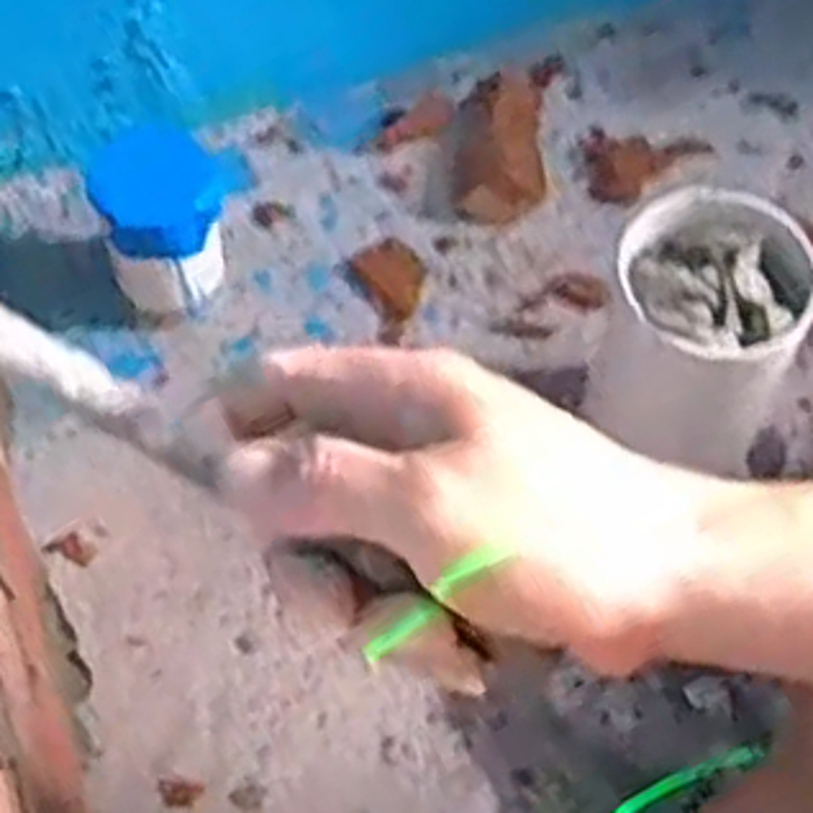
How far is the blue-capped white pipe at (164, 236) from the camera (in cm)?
98.5
